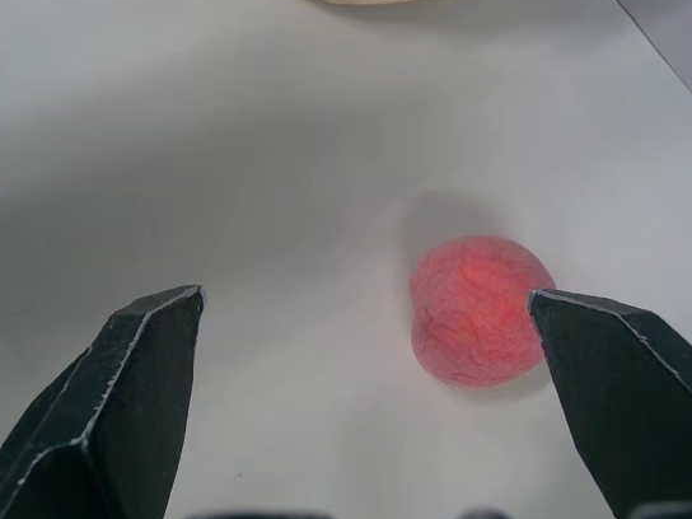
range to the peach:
16.9 centimeters.
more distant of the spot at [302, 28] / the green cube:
Not in this picture.
